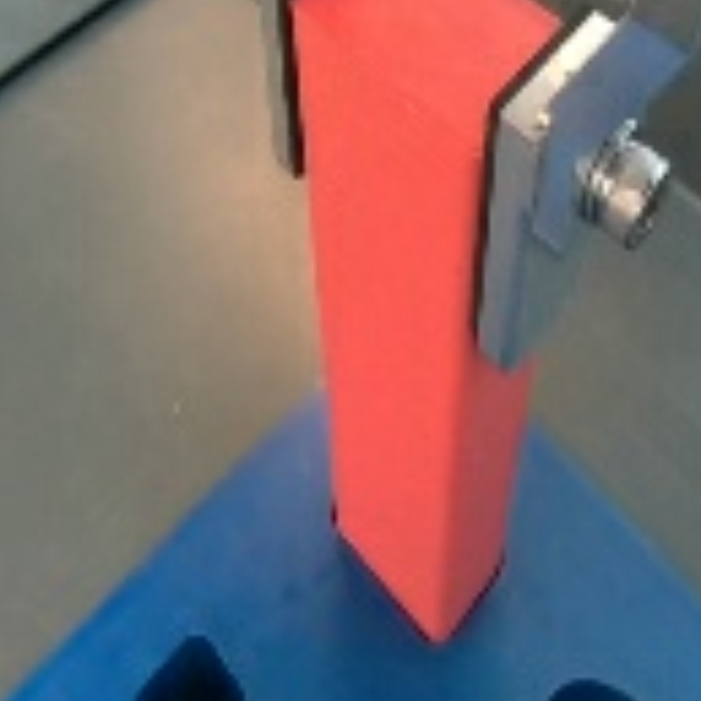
The depth of point (x=595, y=589) is 0.226m.
Ranking point (x=643, y=339) and point (x=448, y=578) by depth, the farther comes out as point (x=643, y=339).
The actual distance between point (x=323, y=681) and point (x=518, y=192) is close to 0.136m.
In the real scene, point (x=350, y=551) and point (x=643, y=339) are separated by 0.153m, point to point.
From where the picture was taken, point (x=350, y=551) is about 0.233m away.
Of point (x=518, y=192) and point (x=323, y=681), the camera is closer to point (x=518, y=192).
The z-distance from the camera to point (x=681, y=105) is 0.351m.
